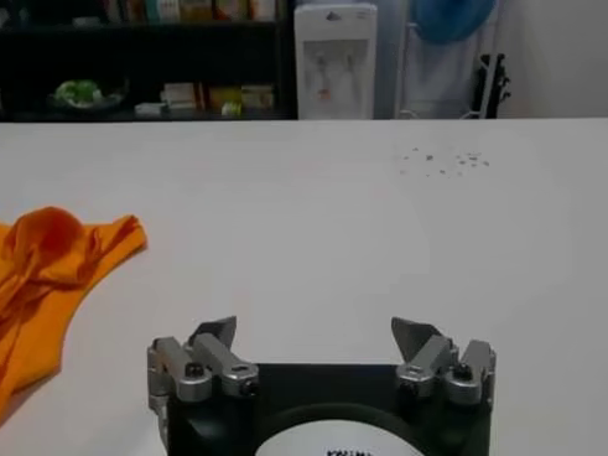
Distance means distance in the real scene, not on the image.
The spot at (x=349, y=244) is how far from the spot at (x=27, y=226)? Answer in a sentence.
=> Between the spot at (x=27, y=226) and the spot at (x=349, y=244), the distance is 0.278 m.
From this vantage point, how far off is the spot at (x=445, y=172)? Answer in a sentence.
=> Looking through the camera, the spot at (x=445, y=172) is about 0.498 m away.
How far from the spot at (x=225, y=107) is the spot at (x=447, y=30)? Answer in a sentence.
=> The spot at (x=225, y=107) lies at a distance from the spot at (x=447, y=30) of about 0.933 m.
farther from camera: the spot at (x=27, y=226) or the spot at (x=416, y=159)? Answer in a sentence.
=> When the spot at (x=27, y=226) and the spot at (x=416, y=159) are compared by camera distance, the farther is the spot at (x=416, y=159).
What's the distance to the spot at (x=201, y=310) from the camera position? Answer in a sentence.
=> In camera coordinates, the spot at (x=201, y=310) has a depth of 0.314 m.
